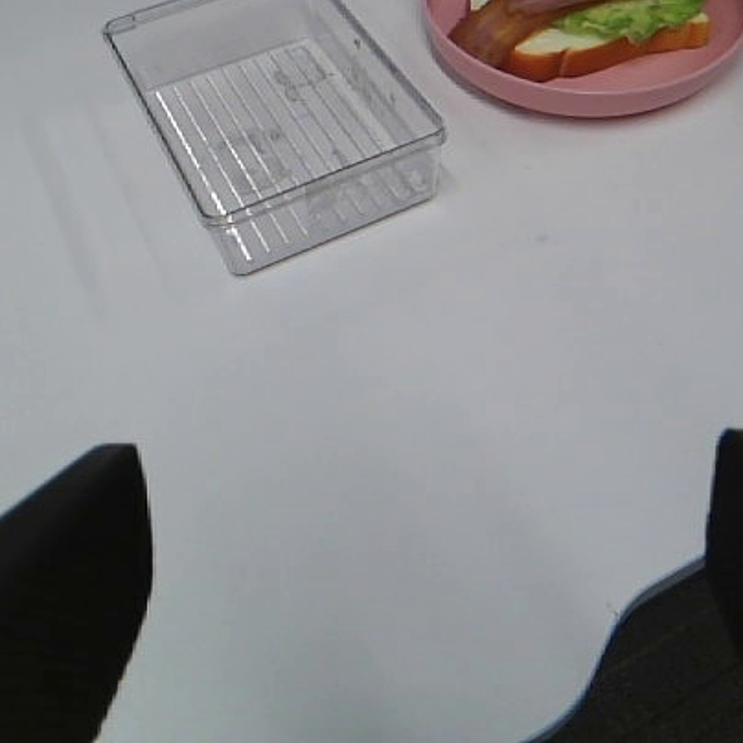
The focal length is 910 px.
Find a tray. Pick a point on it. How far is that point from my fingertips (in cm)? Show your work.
Where the fingertips would meet: at (422, 500), depth: about 12.1 cm
Tray: at (298, 137), depth: about 53.8 cm
Ahead = object depth - fingertip depth = 53.8 - 12.1 = 41.7 cm
Right of the fingertips: about -7.4 cm
Down from the fingertips: about -10.6 cm
Straight-line distance = sqrt(ahead^2 + right^2 + down^2) = sqrt(41.7^2 + (-7.4)^2 + (-10.6)^2) = 43.7 cm
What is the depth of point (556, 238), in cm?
47.9
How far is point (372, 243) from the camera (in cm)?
48.1
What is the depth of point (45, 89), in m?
0.576
